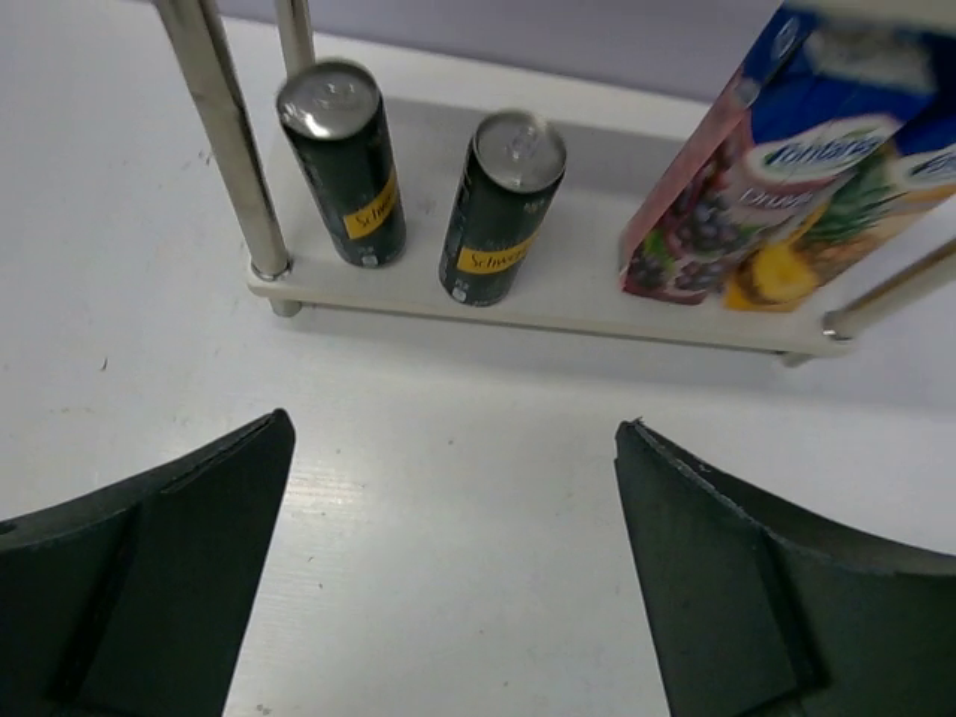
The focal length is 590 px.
the dark can near [330, 105] width ... 5.3 cm.
camera proximity the shelf leg near [190, 21] vs the dark can near [330, 105] ... The shelf leg.
range the shelf leg near [190, 21] to the dark can near [330, 105] ... 8.2 cm.
